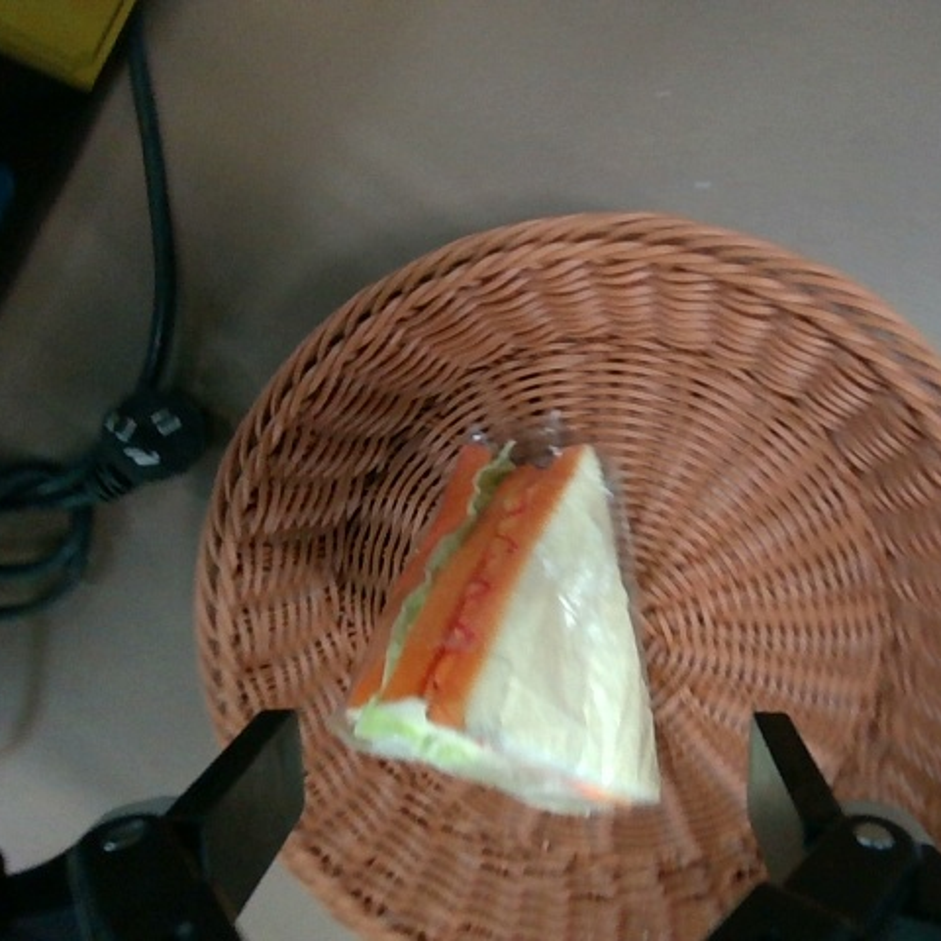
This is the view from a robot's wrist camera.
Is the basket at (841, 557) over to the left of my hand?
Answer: No
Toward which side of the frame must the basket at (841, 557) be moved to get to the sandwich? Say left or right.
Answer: Left
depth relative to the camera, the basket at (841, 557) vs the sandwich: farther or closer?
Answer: Farther
